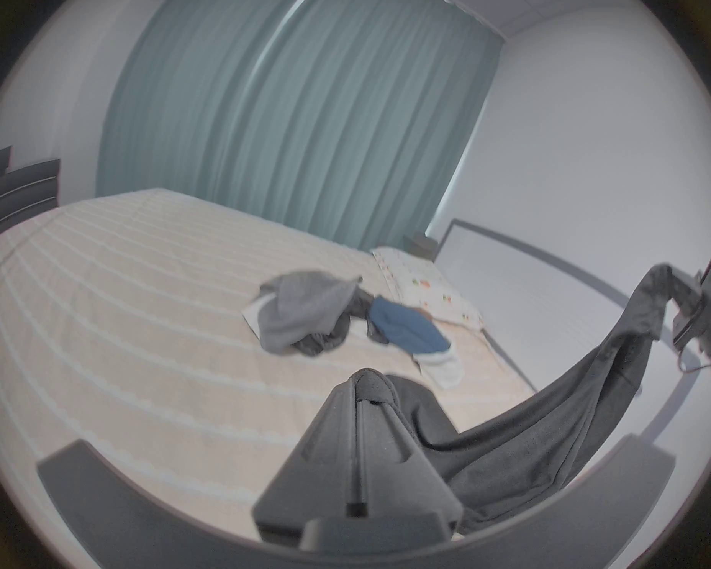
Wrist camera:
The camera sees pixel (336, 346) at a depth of 16.2 inches.
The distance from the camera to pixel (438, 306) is 29.2 inches.
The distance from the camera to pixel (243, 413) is 8.6 inches.
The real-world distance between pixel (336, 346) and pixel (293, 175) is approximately 50.4 inches.
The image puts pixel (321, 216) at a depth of 55.1 inches.
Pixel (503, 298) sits 29.1 inches from the camera.
